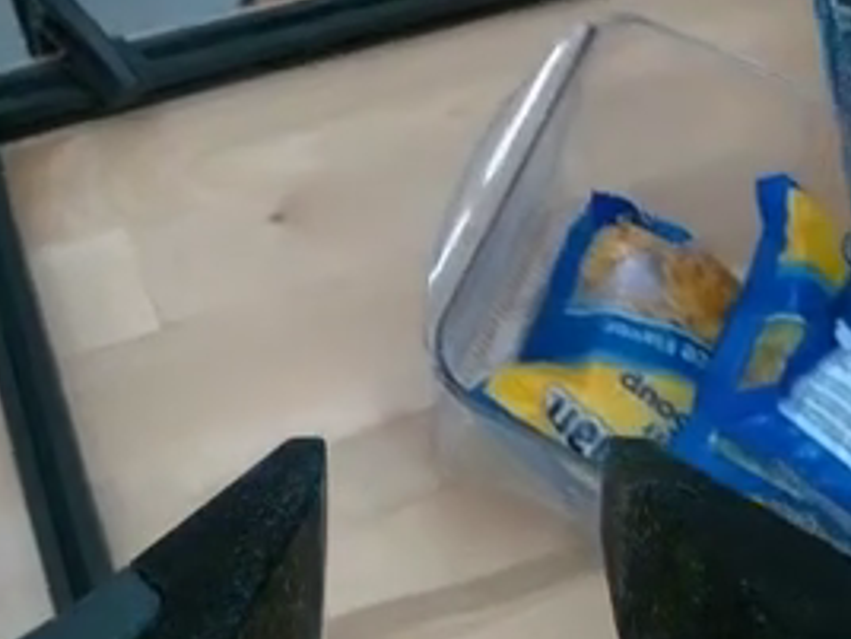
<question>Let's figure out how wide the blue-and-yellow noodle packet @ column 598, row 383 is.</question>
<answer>61 mm</answer>
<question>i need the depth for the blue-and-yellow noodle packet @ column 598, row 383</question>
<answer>339 mm</answer>
